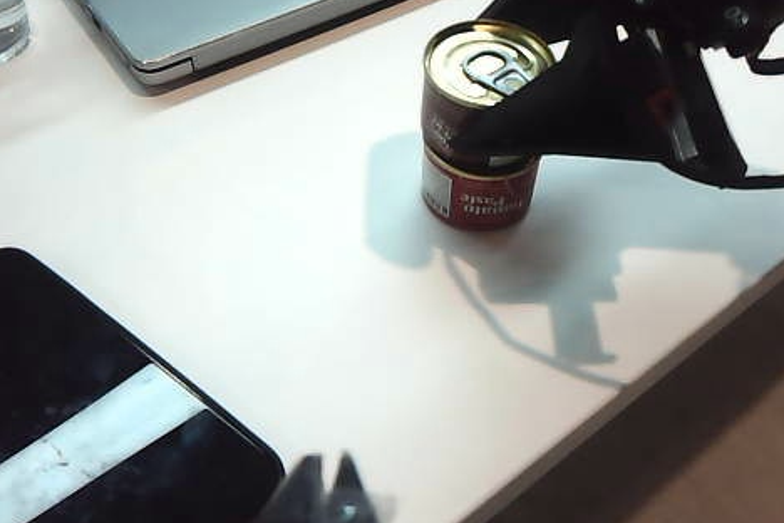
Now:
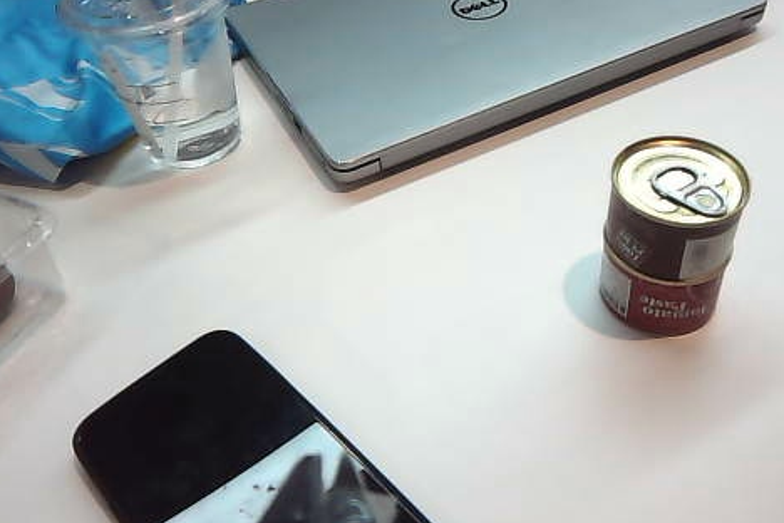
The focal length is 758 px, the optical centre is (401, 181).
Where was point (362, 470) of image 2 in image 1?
[174, 384]
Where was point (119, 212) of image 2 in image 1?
out of view
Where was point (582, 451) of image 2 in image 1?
[400, 344]
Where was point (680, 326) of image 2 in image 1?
[499, 221]
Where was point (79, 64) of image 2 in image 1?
out of view
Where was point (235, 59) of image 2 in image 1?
out of view
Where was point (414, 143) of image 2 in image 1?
[229, 42]
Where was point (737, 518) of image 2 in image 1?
[545, 394]
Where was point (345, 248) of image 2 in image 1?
[154, 156]
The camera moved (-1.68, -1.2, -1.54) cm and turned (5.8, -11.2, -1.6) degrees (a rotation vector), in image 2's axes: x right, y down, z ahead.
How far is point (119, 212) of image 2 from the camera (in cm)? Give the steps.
Match in image 1: out of view, so can't triangulate
Estimated depth ≈ 44.7 cm
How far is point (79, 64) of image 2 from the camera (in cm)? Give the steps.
Match in image 1: out of view, so can't triangulate
Estimated depth ≈ 51.0 cm
